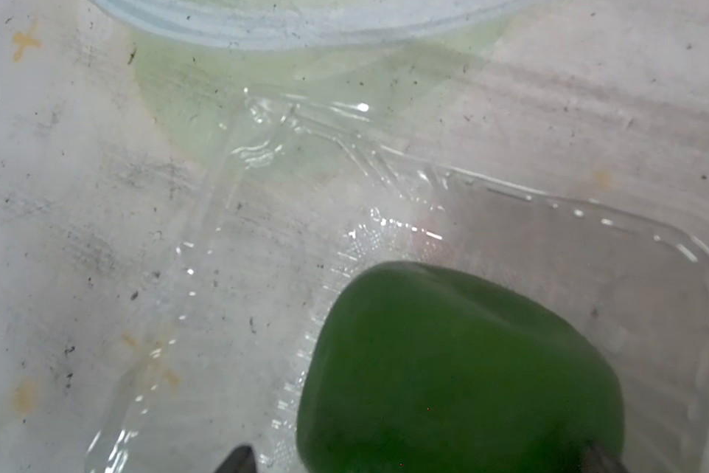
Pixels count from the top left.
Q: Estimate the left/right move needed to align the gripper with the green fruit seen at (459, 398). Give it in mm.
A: right: 8
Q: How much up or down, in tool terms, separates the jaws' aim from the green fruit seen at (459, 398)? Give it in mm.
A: up: 9
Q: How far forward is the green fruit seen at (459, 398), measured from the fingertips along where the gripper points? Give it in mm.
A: 6
